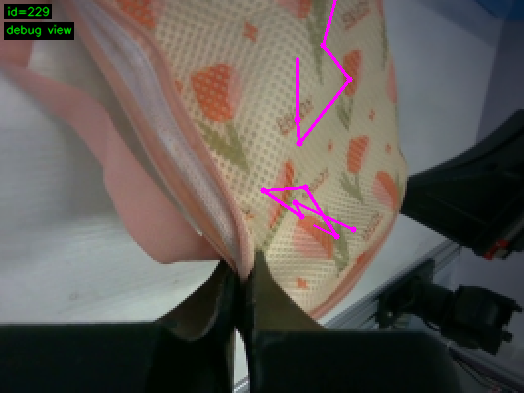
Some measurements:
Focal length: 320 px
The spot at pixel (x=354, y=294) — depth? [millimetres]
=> 430 mm.
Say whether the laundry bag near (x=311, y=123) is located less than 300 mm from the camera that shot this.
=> Yes.
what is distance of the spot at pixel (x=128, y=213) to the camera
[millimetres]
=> 148 mm.
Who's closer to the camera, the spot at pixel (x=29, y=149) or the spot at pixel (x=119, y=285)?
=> The spot at pixel (x=29, y=149).
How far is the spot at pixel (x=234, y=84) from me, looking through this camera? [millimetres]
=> 131 mm.
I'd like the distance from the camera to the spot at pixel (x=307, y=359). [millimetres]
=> 32 mm.
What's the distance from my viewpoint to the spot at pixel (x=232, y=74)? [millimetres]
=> 131 mm.
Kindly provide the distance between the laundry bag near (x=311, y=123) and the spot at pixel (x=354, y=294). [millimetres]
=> 334 mm.
